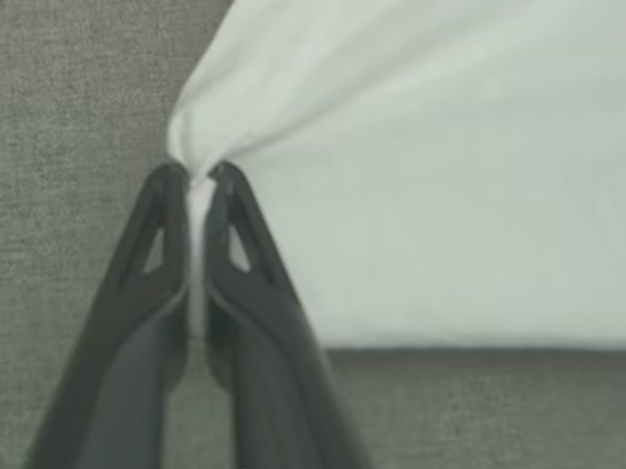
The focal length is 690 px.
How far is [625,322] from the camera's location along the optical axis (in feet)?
0.49

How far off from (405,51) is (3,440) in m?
0.12

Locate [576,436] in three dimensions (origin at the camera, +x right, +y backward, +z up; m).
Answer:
(0.046, -0.142, -0.036)

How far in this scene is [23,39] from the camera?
14.7cm

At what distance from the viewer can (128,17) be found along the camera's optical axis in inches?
6.06

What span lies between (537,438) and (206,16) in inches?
4.37

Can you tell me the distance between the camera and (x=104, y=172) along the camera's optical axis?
0.457 feet

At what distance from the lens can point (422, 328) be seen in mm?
141

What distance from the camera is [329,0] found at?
0.16 meters

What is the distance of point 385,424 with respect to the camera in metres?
0.14

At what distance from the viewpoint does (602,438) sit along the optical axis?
14.3 centimetres

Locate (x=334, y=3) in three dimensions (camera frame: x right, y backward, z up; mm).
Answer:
(5, -162, 55)
